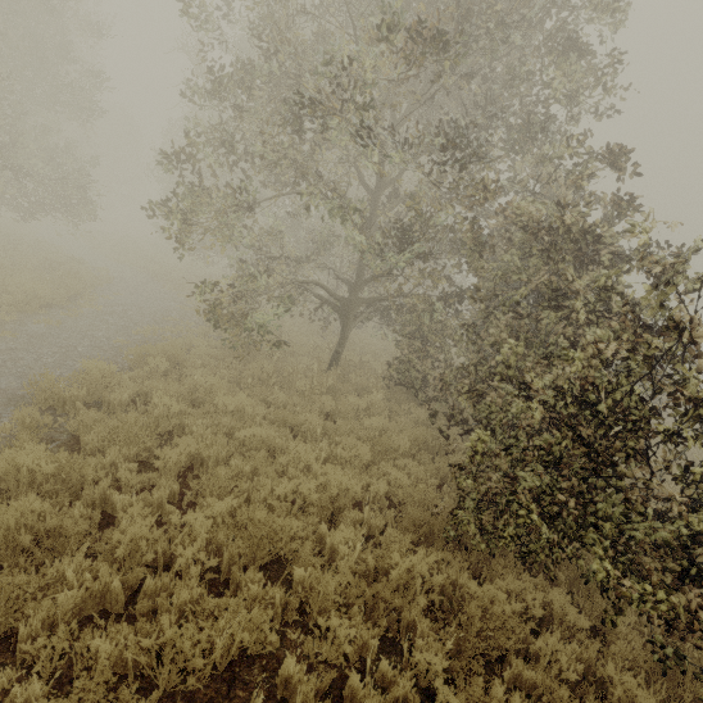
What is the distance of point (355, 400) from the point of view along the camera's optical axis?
964 cm

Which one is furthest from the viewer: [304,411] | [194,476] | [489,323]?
[304,411]

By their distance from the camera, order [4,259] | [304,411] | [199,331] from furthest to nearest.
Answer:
[4,259], [199,331], [304,411]

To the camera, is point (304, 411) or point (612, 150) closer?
point (612, 150)

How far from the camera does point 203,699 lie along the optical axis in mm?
3455

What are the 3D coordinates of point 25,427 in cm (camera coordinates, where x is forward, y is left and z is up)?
(642, 486, -113)

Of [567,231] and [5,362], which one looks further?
[5,362]

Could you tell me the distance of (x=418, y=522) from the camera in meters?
5.70

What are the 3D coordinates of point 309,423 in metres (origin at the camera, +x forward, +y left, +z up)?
(8.18, 0.80, -1.42)

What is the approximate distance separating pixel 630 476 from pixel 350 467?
4468 millimetres

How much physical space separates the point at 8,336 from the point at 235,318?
488 cm

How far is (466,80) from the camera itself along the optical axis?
7295 mm

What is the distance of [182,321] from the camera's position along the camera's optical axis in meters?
14.5

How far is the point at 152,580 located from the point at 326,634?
70.0 inches

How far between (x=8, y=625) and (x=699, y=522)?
19.8ft

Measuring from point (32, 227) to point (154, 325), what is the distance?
21.2m

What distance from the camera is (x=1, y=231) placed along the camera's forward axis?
1984 cm

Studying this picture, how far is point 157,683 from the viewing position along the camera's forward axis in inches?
136

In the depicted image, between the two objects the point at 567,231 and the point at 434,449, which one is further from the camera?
the point at 434,449

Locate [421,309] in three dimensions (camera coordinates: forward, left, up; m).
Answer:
(10.27, -1.78, 1.06)

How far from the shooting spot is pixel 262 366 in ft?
33.4
